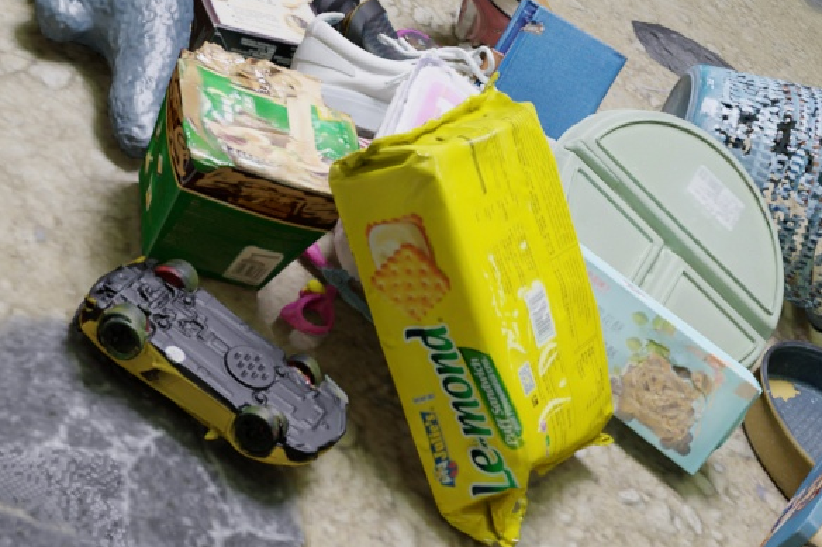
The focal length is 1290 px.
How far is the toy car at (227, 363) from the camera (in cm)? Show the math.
Endpoints: (102, 275), (328, 450)
Real size ≈ 15.0 cm
Size in pixels = √((328 - 102)² + (450 - 275)²) = 286 px
Depth = focal length × real size / size in pixels = 1290 × 15.0 / 286 = 67.7 cm
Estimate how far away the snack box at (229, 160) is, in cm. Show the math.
Endpoints: (279, 67), (210, 278)
Real size ≈ 13.3 cm
Size in pixels = √((279 - 210)² + (278 - 67)²) = 222 px
Depth = focal length × real size / size in pixels = 1290 × 13.3 / 222 = 77.3 cm
